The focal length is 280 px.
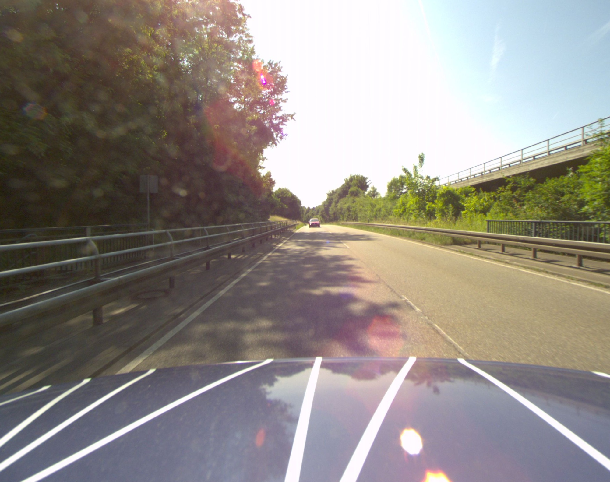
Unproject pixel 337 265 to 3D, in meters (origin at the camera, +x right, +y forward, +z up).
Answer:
(1.10, 9.15, -0.78)

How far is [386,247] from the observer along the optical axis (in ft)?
42.8

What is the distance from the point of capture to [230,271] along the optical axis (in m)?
8.62

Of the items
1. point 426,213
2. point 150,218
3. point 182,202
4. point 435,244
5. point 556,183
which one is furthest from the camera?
point 426,213

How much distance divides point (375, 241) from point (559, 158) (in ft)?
40.7

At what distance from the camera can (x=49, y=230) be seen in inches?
453

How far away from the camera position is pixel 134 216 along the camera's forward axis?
51.9ft

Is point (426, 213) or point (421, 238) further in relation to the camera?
point (426, 213)

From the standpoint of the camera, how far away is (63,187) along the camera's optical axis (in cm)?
910

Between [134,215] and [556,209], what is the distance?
19419mm

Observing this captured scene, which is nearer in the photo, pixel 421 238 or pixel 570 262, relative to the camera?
pixel 570 262

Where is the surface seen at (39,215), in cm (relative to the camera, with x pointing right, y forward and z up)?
(-1027, 1127, 101)

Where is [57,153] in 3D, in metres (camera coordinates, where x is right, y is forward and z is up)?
(-7.33, 8.46, 2.64)

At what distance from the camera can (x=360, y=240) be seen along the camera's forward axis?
16987 millimetres

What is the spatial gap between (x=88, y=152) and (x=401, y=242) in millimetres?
14513

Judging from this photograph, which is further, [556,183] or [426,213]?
[426,213]

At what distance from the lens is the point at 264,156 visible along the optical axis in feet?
126

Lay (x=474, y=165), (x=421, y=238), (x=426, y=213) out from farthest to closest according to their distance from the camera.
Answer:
(x=474, y=165) → (x=426, y=213) → (x=421, y=238)

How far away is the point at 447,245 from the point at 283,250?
7639 millimetres

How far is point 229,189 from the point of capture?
1828 cm

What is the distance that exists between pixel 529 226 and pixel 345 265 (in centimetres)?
701

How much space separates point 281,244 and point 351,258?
7.20 metres

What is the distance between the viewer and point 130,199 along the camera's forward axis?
59.3ft
